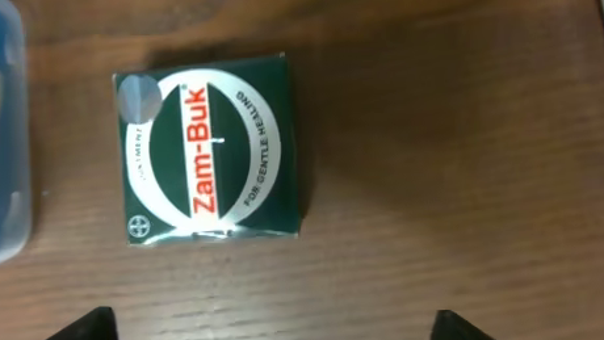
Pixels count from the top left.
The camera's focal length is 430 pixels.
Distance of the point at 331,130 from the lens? ~17.0 centimeters.
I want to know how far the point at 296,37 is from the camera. ~17.0 centimeters.
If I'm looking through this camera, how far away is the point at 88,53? ~17.4 centimeters.
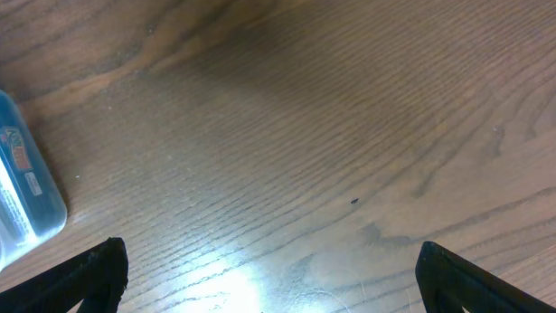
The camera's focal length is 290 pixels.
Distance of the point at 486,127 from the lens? ~24.4 centimeters.
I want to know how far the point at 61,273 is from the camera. ~6.7 centimeters.
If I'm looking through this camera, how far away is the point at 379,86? ~23.1 centimeters.
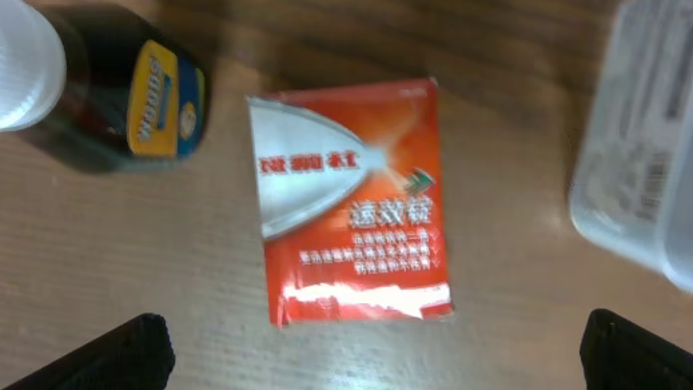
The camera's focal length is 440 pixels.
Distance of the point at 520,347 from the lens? ~19.6 centimeters.
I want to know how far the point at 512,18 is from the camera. ~18.4 centimeters.
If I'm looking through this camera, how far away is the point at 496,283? ~19.4 centimeters.
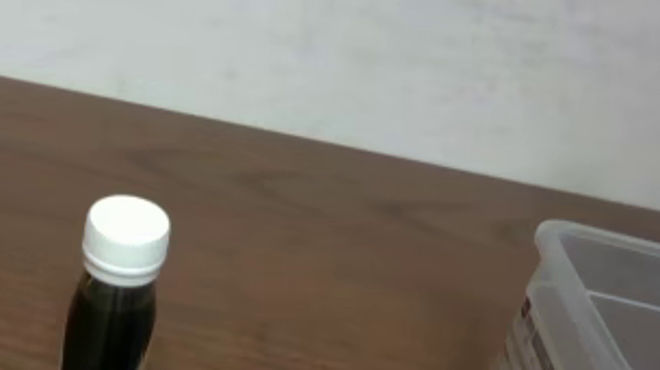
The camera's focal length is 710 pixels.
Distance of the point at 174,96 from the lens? ~58.0 centimeters.
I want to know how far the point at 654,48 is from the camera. ~61.6 centimeters.
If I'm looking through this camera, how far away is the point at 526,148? ~64.4 centimeters.
